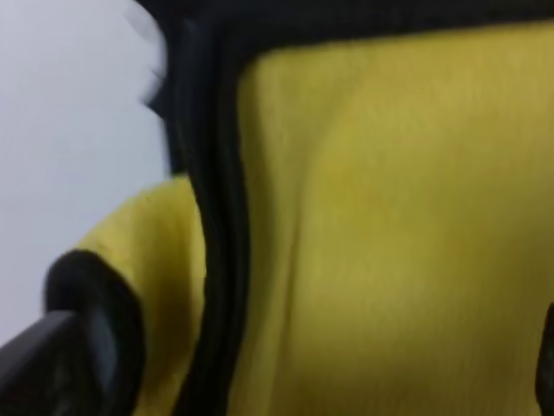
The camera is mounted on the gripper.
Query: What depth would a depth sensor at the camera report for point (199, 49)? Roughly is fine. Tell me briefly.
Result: Estimated at 18 cm.
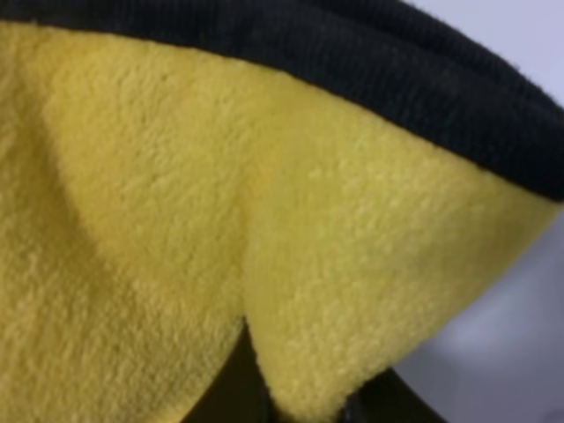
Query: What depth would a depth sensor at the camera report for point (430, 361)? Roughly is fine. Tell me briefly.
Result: Estimated at 12 cm.
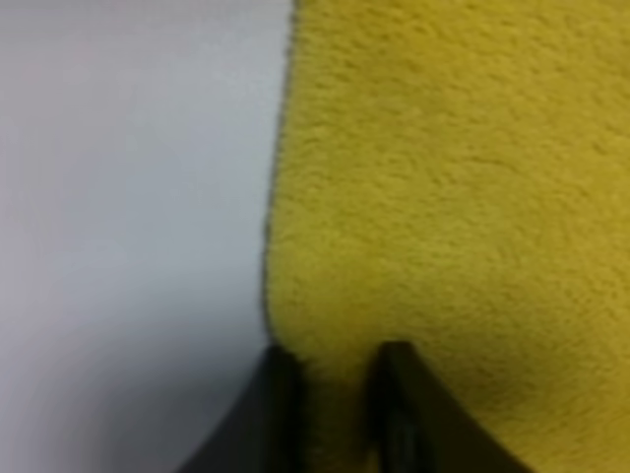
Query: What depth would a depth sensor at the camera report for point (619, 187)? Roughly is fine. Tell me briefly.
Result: Estimated at 11 cm.
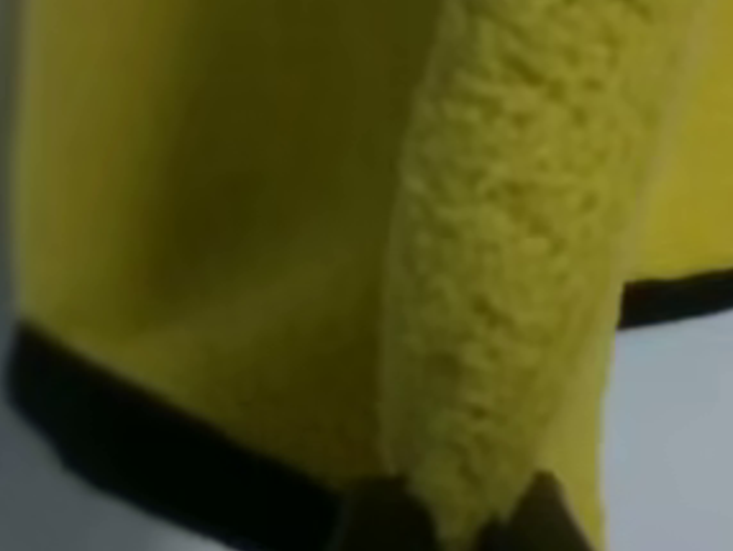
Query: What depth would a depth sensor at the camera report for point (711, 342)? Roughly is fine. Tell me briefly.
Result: Estimated at 24 cm.
